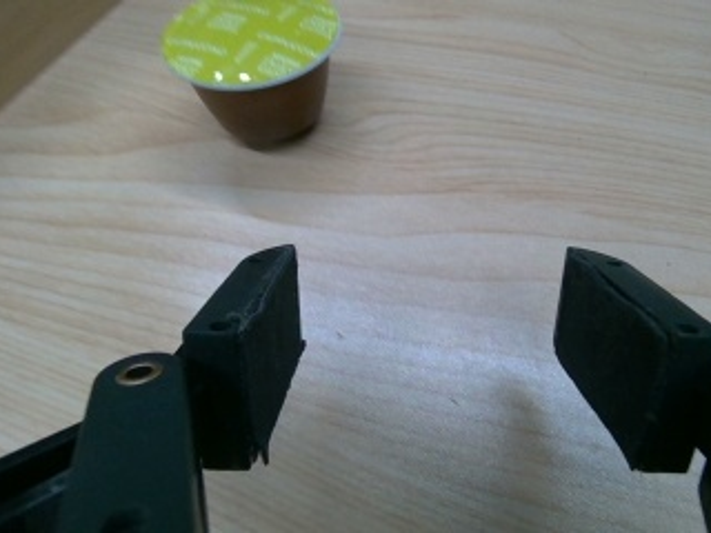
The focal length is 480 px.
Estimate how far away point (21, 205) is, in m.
0.155
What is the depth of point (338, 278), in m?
0.137
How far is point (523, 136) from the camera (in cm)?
16.7
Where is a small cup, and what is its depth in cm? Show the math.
Location: (247, 49)
Opposite edges: (178, 74), (327, 74)
Size in pixels = 327 − 178 = 149 px
True size ≈ 4.2 cm
Distance = focal length × true size / size in pixels = 480 × 4.2 / 149 = 13.5 cm
